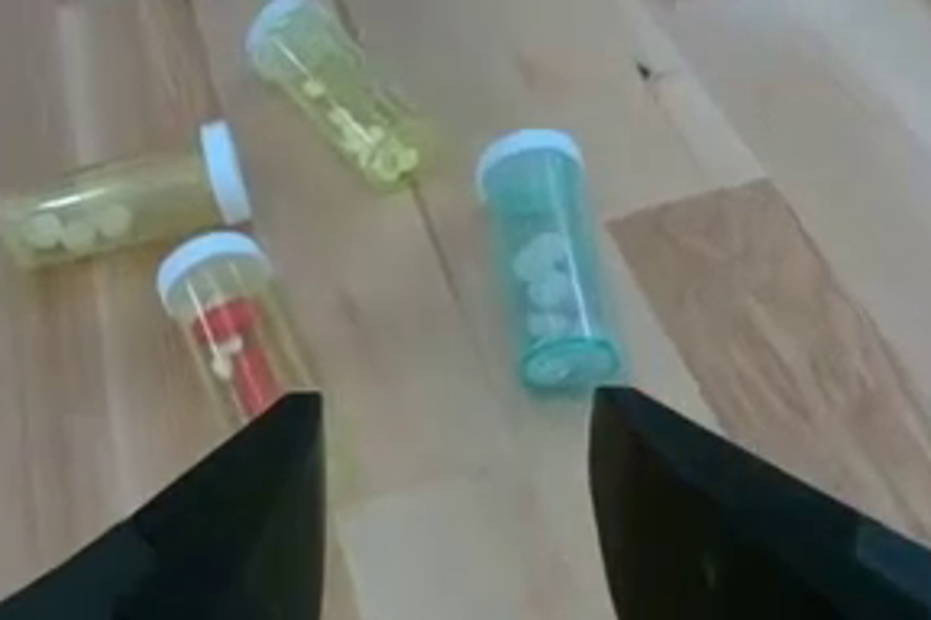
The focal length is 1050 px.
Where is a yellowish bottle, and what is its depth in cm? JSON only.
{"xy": [305, 53], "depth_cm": 30.1}
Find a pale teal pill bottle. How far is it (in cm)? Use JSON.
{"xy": [528, 175], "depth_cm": 25.5}
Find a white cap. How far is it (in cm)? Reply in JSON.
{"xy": [218, 146], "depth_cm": 26.4}
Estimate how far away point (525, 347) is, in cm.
23.9
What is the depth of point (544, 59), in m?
0.312
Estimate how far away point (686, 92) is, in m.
0.298
